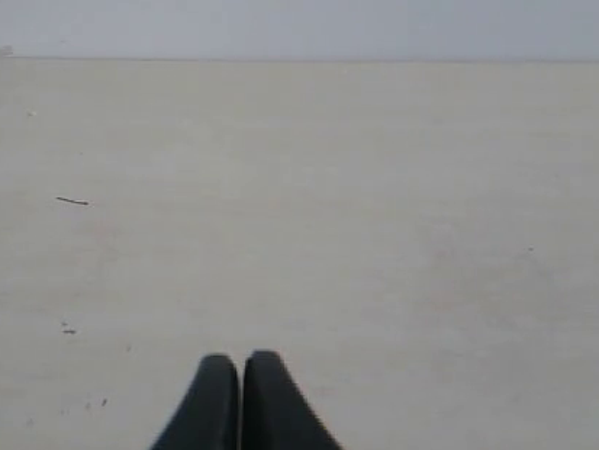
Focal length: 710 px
[request] Which is nearer to the camera, would you say: the spot at (116, 273) or the spot at (428, 18)?
[reply] I'd say the spot at (116, 273).
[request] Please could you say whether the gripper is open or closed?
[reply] Closed, or very nearly so.
[request] The spot at (142, 440) — depth? [centimetres]
[reply] The spot at (142, 440) sits about 30.1 cm away.
[request] Find the depth of the table located at (389, 214). [centimetres]
[reply] Somewhere near 44.2 cm.
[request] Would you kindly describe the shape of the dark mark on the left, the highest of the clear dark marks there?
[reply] It is a thin, slightly slanted line.
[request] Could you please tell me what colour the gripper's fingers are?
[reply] The gripper's fingers are a dark, nearly black colour.
